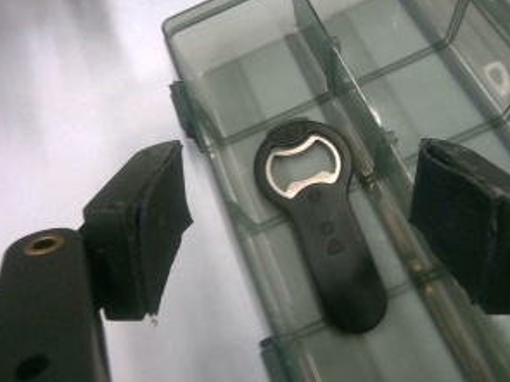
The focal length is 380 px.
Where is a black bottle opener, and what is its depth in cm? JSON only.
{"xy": [312, 199], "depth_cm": 16.7}
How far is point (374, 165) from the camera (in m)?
0.171
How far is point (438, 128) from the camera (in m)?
0.175
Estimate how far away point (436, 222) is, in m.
0.093
